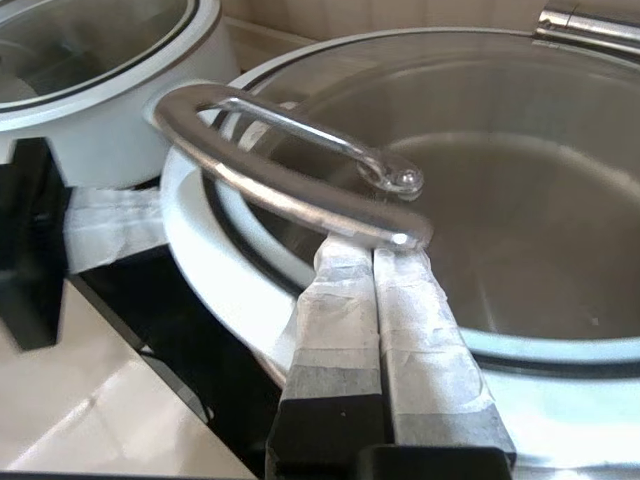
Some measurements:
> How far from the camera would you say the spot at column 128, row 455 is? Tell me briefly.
Roughly 318 millimetres from the viewpoint.
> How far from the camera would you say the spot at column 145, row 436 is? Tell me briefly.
Roughly 325 millimetres from the viewpoint.
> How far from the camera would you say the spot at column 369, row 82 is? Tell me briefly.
Roughly 331 millimetres from the viewpoint.
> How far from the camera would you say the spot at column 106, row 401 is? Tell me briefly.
Roughly 347 millimetres from the viewpoint.
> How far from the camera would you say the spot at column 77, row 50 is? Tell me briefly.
Roughly 589 millimetres from the viewpoint.
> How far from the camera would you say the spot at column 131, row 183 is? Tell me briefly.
Roughly 492 millimetres from the viewpoint.
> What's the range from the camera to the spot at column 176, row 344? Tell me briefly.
It's about 373 millimetres away.
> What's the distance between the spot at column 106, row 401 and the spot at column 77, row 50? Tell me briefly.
I'd say 466 millimetres.
